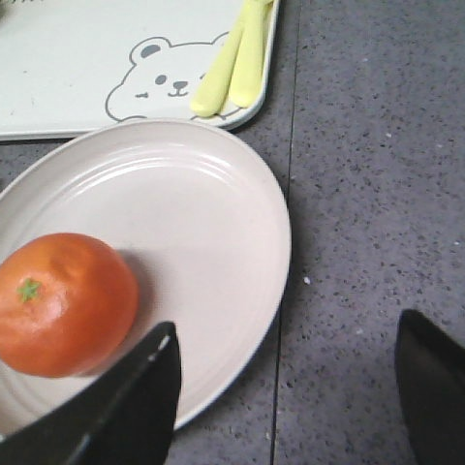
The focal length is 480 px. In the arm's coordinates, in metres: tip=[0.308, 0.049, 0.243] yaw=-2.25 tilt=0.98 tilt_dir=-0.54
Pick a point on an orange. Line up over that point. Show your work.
Orange: pixel (61, 302)
Where the gripper would land: (354, 444)
Gap right in the image ≈ -0.122 m
Gap up in the image ≈ 0.056 m
Image right, in the arm's axes = (cos(yaw), sin(yaw)) = (cos(-2.25), sin(-2.25)) = (-0.628, -0.778)
Image up, in the arm's axes = (-sin(yaw), cos(yaw)) = (0.778, -0.628)
Move = gap right · image right + gap up · image up = -0.122 · (-0.628, -0.778) + 0.056 · (0.778, -0.628) = (0.120, 0.060) m
Target = tip + move = (0.308, 0.049) + (0.120, 0.060) = (0.428, 0.109) m
Distance to move = √(0.120² + 0.060²) = 0.134 m
Lined up before the move (within 0.02 m)? 0.134 ≥ 0.02, so no
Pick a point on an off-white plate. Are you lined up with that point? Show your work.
Off-white plate: pixel (177, 194)
Where the gripper would land: (354, 444)
Gap right in the image ≈ -0.097 m
Gap up in the image ≈ 0.149 m
Image right, in the arm's axes = (cos(yaw), sin(yaw)) = (cos(-2.25), sin(-2.25)) = (-0.628, -0.778)
Image up, in the arm's axes = (-sin(yaw), cos(yaw)) = (0.778, -0.628)
Move = gap right · image right + gap up · image up = -0.097 · (-0.628, -0.778) + 0.149 · (0.778, -0.628) = (0.177, -0.018) m
Target = tip + move = (0.308, 0.049) + (0.177, -0.018) = (0.485, 0.031) m
Distance to move = √(0.177² + (-0.018)²) = 0.178 m
Lined up (within 0.02 m)? 0.178 ≥ 0.02, so no
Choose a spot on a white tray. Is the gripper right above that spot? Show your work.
White tray: pixel (66, 65)
Where the gripper would land: (354, 444)
Gap right in the image ≈ -0.209 m
Gap up in the image ≈ 0.297 m
Image right, in the arm's axes = (cos(yaw), sin(yaw)) = (cos(-2.25), sin(-2.25)) = (-0.628, -0.778)
Image up, in the arm's axes = (-sin(yaw), cos(yaw)) = (0.778, -0.628)
Move = gap right · image right + gap up · image up = -0.209 · (-0.628, -0.778) + 0.297 · (0.778, -0.628) = (0.362, -0.024) m
Target = tip + move = (0.308, 0.049) + (0.362, -0.024) = (0.670, 0.025) m
Distance to move = √(0.362² + (-0.024)²) = 0.363 m
Lined up (within 0.02 m)? 0.363 ≥ 0.02, so no
